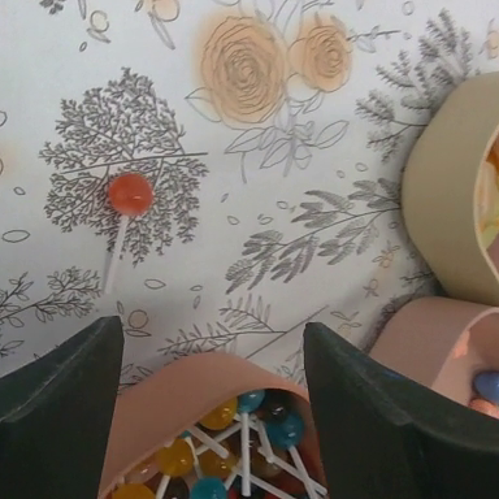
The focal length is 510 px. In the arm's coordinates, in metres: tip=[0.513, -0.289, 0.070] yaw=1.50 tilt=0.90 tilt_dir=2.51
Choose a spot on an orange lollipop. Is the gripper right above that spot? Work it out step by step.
Orange lollipop: at (129, 192)
Where the gripper would land: (145, 303)
Gap right in the picture ≈ -0.009 m
Gap up in the picture ≈ 0.040 m
Picture right, in the arm's axes = (cos(yaw), sin(yaw)) = (cos(1.50), sin(1.50)) = (0.071, 0.997)
Picture up, in the arm's axes = (-sin(yaw), cos(yaw)) = (-0.997, 0.071)
Move = gap right × picture right + gap up × picture up = -0.009 × (0.071, 0.997) + 0.040 × (-0.997, 0.071) = (-0.041, -0.006) m
New position = tip + move = (0.513, -0.289) + (-0.041, -0.006) = (0.472, -0.295) m
Distance to move = √((-0.041)² + (-0.006)²) = 0.041 m
Lined up (within 0.02 m)? 0.041 ≥ 0.02, so no
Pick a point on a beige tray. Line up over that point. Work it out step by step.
Beige tray: at (450, 153)
Where the gripper would land: (145, 303)
Gap right in the picture ≈ 0.128 m
Gap up in the picture ≈ 0.057 m
Picture right, in the arm's axes = (cos(yaw), sin(yaw)) = (cos(1.50), sin(1.50)) = (0.071, 0.997)
Picture up, in the arm's axes = (-sin(yaw), cos(yaw)) = (-0.997, 0.071)
Move = gap right × picture right + gap up × picture up = 0.128 × (0.071, 0.997) + 0.057 × (-0.997, 0.071) = (-0.048, 0.132) m
New position = tip + move = (0.513, -0.289) + (-0.048, 0.132) = (0.465, -0.157) m
Distance to move = √((-0.048)² + 0.132²) = 0.140 m
Lined up already (within 0.02 m)? 0.140 ≥ 0.02, so no
